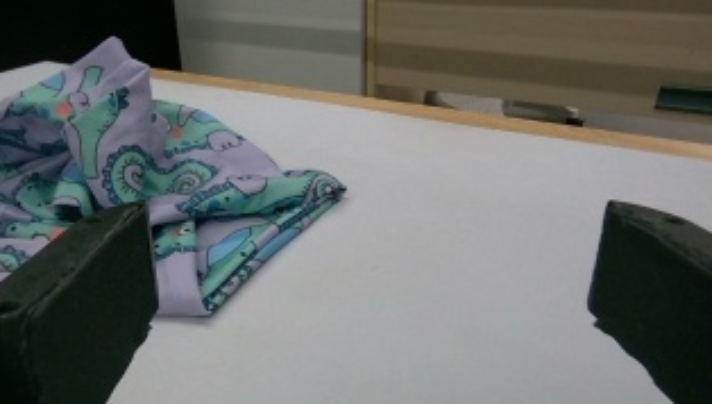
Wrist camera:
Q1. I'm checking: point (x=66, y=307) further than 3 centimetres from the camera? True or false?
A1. True.

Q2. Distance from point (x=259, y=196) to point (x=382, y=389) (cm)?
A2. 14.0 centimetres.

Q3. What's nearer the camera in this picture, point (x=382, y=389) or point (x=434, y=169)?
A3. Point (x=382, y=389).

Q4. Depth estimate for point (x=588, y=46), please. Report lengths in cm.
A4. 129.0 centimetres.

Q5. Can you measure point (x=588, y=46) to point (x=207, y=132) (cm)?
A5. 123.0 centimetres.

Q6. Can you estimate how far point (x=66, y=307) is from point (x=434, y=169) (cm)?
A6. 31.0 centimetres.

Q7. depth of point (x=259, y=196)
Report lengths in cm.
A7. 28.5 centimetres.

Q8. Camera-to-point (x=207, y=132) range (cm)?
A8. 34.3 centimetres.

